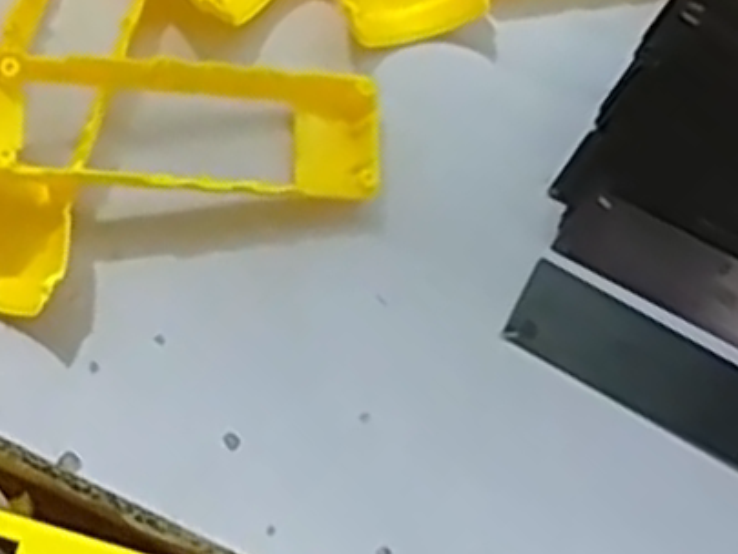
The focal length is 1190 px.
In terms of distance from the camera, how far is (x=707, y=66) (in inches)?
16.40

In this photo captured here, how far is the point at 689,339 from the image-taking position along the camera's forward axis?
41.2 cm

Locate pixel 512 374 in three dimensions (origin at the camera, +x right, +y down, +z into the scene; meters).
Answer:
(0.046, 0.031, 0.403)

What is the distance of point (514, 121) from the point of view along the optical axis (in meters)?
0.422

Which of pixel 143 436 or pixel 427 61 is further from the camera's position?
pixel 427 61

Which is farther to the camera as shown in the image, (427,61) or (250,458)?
(427,61)

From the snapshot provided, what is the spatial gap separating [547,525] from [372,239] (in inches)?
4.17

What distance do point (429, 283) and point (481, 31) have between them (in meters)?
0.095

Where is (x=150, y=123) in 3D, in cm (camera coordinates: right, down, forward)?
(-7.6, -5.3, 40.4)

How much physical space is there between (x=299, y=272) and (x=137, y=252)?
0.179 feet

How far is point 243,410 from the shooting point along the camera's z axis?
0.387 m

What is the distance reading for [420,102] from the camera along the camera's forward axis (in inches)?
16.56

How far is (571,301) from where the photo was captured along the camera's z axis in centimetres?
41.0

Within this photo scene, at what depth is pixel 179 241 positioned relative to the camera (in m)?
0.396

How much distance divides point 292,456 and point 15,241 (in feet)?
0.372

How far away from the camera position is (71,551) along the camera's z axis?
22.1 cm

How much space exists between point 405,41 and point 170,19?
0.084 metres

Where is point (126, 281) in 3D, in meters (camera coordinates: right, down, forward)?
(-0.080, 0.002, 0.390)

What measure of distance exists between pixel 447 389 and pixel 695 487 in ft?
0.273

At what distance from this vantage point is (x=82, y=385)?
381 millimetres
